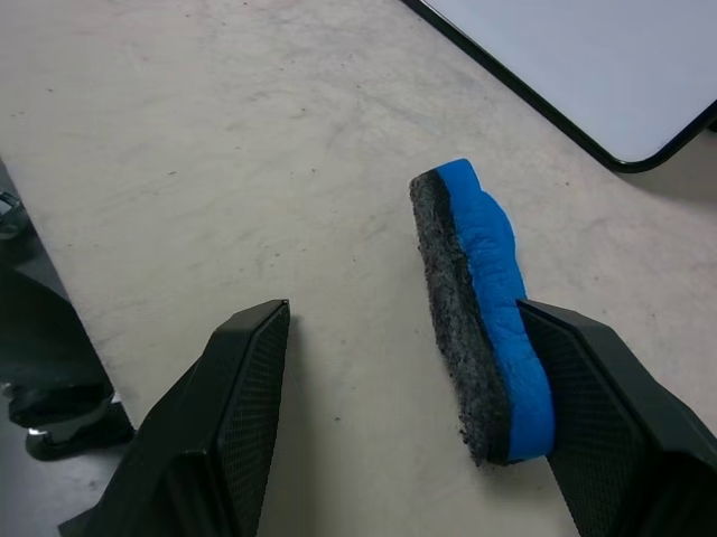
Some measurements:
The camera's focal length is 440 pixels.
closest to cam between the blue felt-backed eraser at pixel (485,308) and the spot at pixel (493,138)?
The blue felt-backed eraser at pixel (485,308) is closer.

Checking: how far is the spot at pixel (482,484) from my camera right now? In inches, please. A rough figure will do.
About 4in from the camera.

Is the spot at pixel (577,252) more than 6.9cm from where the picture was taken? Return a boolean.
True

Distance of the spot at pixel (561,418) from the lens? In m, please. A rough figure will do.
Depth: 0.08m.

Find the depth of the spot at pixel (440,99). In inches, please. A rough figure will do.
Roughly 7in.

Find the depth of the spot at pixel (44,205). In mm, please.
About 120mm from the camera.

